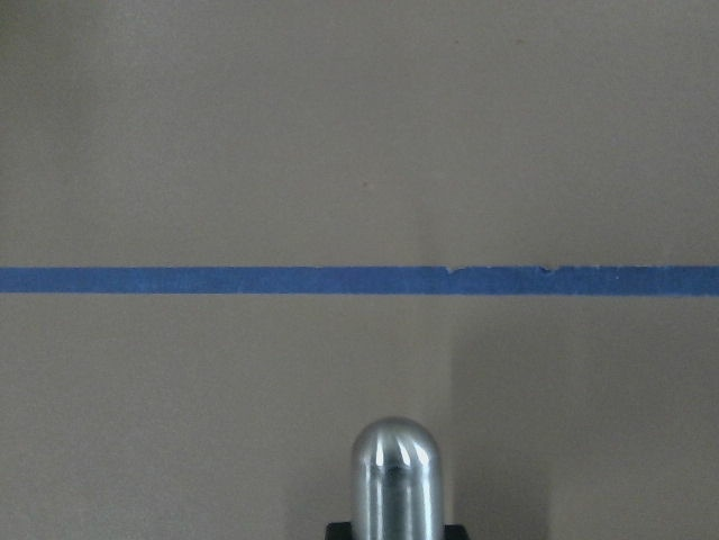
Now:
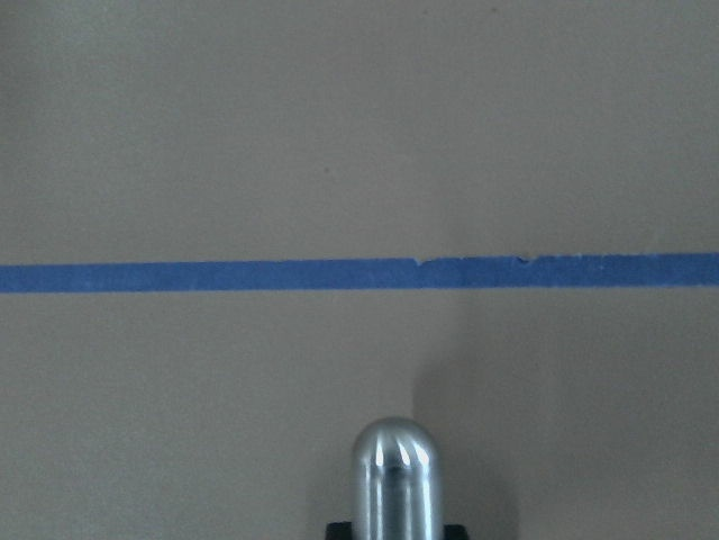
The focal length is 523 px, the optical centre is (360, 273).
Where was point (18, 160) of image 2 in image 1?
[76, 170]
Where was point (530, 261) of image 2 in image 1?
[552, 271]
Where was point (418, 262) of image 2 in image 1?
[449, 270]
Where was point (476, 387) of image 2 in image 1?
[501, 385]
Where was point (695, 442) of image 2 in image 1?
[701, 438]
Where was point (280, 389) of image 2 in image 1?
[319, 385]
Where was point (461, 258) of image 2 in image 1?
[488, 267]
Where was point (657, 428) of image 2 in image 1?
[667, 424]
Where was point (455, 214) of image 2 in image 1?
[483, 227]
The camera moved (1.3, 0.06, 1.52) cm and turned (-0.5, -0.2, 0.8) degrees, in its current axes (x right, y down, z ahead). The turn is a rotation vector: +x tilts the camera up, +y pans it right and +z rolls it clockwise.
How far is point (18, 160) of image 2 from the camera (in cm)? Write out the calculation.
Same point in image 1: (76, 170)
Lens distortion: small
Corrected for the turn = (76, 170) rotated by (0.5, 0.2, -0.8) degrees = (76, 169)
Disparity in x = 76 − 18 = 58 px
Pixels from centre = 76 − 360 = -284 px
Depth = (focal length × move right − pixels from centre × move ahead) / disparity = (523 × 1.3 − (-284) × 1.52) / 58 = (679.9 − (-431.68)) / 58 = 1111.58 / 58 = 19.2 cm
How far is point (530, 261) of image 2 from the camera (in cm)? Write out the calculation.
Same point in image 1: (552, 271)
Lens distortion: small
Corrected for the turn = (552, 271) rotated by (0.5, 0.2, -0.8) degrees = (554, 264)
Disparity in x = 554 − 530 = 24 px
Pixels from centre = 554 − 360 = 194 px
Depth = (focal length × move right − pixels from centre × move ahead) / disparity = (523 × 1.3 − 194 × 1.52) / 24 = (679.9 − 294.88) / 24 = 385.02 / 24 = 16.0 cm
